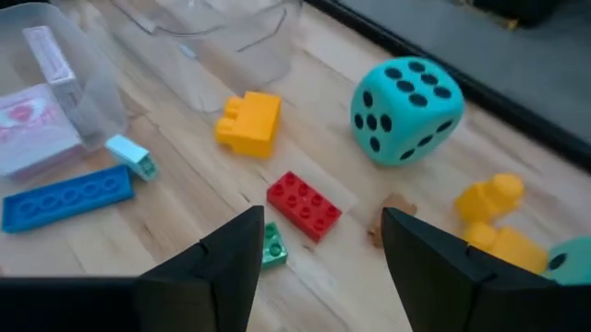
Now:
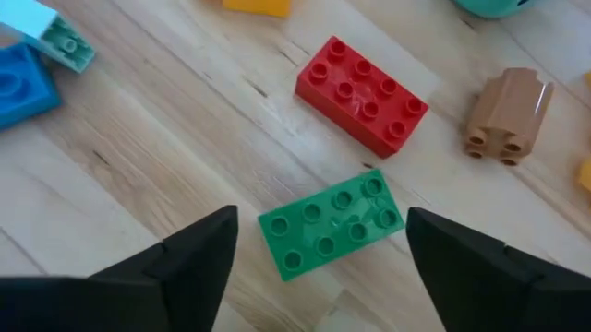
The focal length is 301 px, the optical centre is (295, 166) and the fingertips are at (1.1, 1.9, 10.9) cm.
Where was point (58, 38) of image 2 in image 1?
[143, 162]
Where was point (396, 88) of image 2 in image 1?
[322, 200]
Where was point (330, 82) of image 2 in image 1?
[284, 195]
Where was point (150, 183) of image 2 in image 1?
[172, 246]
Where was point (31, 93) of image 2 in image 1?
[120, 189]
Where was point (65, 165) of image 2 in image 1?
[125, 231]
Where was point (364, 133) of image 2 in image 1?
[302, 225]
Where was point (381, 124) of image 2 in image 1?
[312, 220]
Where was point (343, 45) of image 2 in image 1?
[294, 175]
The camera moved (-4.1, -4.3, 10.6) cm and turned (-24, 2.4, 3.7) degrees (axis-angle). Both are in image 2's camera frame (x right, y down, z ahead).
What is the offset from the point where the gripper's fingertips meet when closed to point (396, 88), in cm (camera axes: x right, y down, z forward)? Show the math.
Same point in image 1: (322, 200)
Lens distortion: small
Corrected for the turn = (322, 200) rotated by (24, -2.4, -3.7) degrees = (308, 69)
Shift in x = 308 - 396 = -88 px
Pixels from centre = 308 - 295 = 13 px
Depth = (focal length · move right - pixels from centre · move ahead) / shift = (301 · (-4.1) - 13 · 10.6) / (-88) = (-1234.1 - 137.8) / (-88) = -1371.9 / (-88) = 15.6 cm
Right of the camera = (x - centre x) · depth / focal length = (396 - 295) · 15.6 / 301 = 5.2 cm
Down from the camera = (y - centre y) · depth / focal length = (88 - 166) · 15.6 / 301 = -4.0 cm
Offset = (right, down, depth) - fingertips = (5.2, -4.0, 15.6) - (1.1, 1.9, 10.9) = (4.1, -5.9, 4.7) cm
Between the fingers? no
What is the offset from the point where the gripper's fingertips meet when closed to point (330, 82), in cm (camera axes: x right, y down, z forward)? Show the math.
Same point in image 1: (284, 195)
Lens distortion: small
Corrected for the turn = (284, 195) rotated by (24, -2.4, -3.7) degrees = (268, 66)
Shift in x = 268 - 330 = -62 px
Pixels from centre = 268 - 295 = -27 px
Depth = (focal length · move right - pixels from centre · move ahead) / shift = (301 · (-4.1) - (-27) · 10.6) / (-62) = (-1234.1 - (-286.2)) / (-62) = -947.9 / (-62) = 15.3 cm
Right of the camera = (x - centre x) · depth / focal length = (330 - 295) · 15.3 / 301 = 1.8 cm
Down from the camera = (y - centre y) · depth / focal length = (82 - 166) · 15.3 / 301 = -4.3 cm
Offset = (right, down, depth) - fingertips = (1.8, -4.3, 15.3) - (1.1, 1.9, 10.9) = (0.7, -6.2, 4.4) cm
Between the fingers? no
